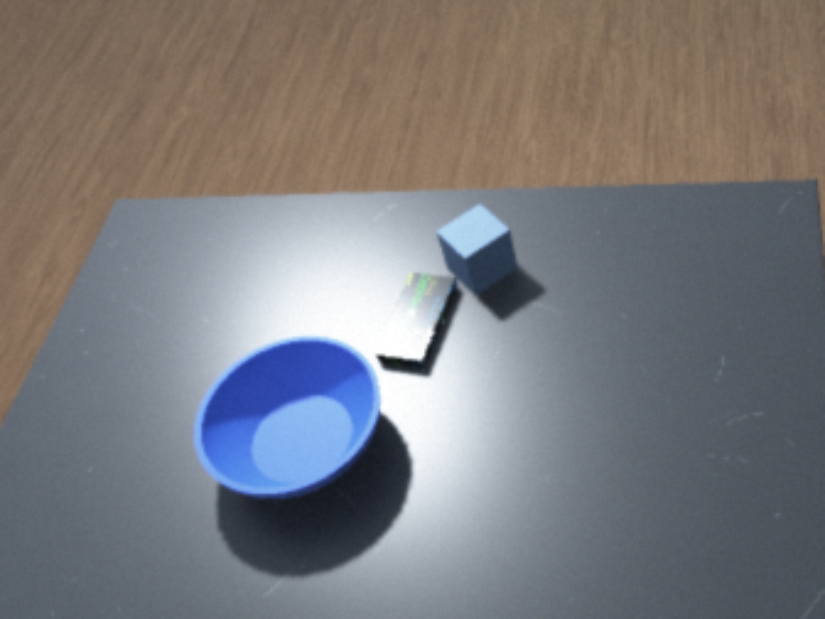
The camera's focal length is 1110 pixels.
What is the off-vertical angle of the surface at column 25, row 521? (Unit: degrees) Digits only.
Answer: 90
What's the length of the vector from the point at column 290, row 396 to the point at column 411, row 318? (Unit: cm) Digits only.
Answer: 10.8
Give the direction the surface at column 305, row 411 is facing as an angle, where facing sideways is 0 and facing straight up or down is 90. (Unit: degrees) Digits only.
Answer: 90
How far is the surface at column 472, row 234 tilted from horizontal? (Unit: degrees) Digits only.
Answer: 1
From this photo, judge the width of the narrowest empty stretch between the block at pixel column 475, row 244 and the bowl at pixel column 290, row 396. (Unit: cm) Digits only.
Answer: 10.9
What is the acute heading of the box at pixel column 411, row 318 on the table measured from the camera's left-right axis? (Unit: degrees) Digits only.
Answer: 70
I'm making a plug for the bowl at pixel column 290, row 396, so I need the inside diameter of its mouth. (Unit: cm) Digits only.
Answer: 12.5
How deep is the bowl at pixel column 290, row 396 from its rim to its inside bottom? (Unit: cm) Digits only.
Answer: 3.5
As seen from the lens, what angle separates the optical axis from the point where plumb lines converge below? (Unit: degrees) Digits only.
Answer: 43
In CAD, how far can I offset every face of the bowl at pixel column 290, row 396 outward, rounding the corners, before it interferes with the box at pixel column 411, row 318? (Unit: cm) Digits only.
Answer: 2.6
